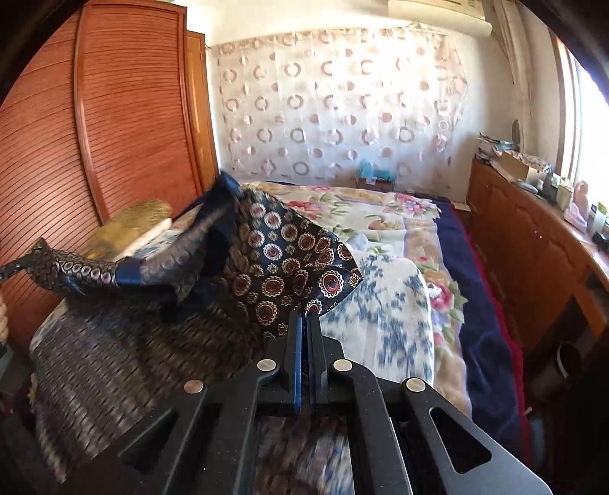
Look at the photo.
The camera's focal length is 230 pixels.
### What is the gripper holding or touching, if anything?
It is holding a dark patterned cloth.

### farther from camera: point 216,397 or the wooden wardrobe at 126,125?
The wooden wardrobe at 126,125.

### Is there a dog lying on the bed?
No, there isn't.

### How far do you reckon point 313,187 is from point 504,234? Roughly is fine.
Approx. 1.3 m.

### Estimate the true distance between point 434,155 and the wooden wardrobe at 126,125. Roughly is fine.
Approx. 2.2 m.

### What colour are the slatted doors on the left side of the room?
The slatted doors are reddish brown.

